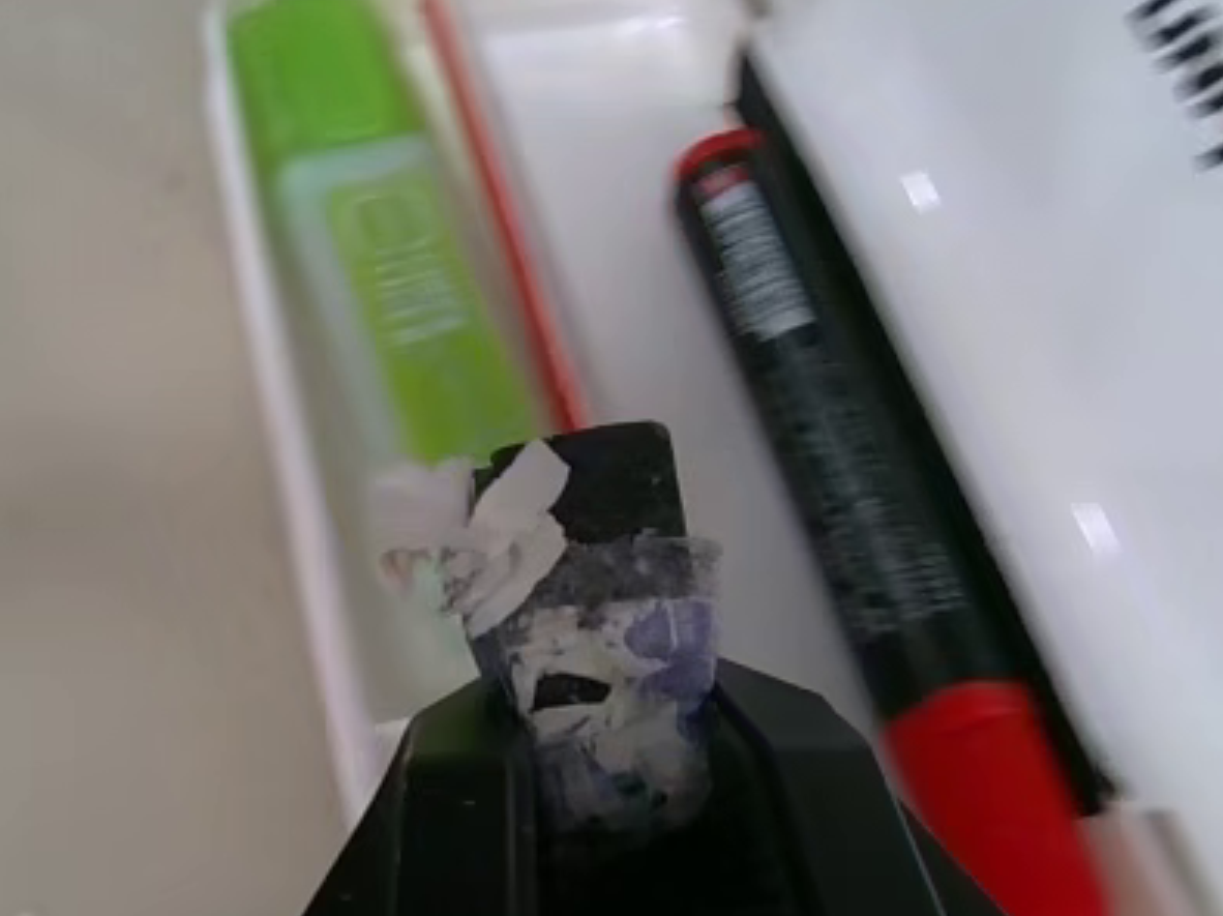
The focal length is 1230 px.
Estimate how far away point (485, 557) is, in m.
0.091
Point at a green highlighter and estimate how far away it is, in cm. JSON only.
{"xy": [355, 190], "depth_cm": 18.0}
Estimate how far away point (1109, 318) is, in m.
0.156
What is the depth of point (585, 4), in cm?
21.4
